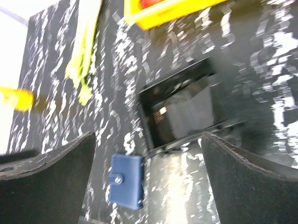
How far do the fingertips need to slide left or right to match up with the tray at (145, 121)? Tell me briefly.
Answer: Looks like 0.8 cm left.
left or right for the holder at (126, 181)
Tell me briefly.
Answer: Should be left.
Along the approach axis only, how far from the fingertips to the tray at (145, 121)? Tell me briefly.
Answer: Estimated 13.7 cm.
